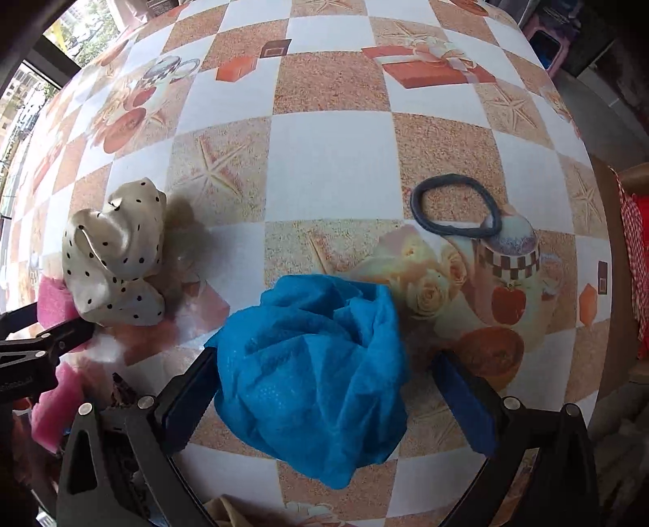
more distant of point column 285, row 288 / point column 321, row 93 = point column 321, row 93
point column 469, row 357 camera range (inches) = 4.3
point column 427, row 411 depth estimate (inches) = 4.2
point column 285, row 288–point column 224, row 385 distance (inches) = 1.7
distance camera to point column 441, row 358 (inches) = 4.0
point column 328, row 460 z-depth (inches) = 2.6
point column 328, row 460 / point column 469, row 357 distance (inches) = 3.4
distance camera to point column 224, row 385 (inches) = 3.2
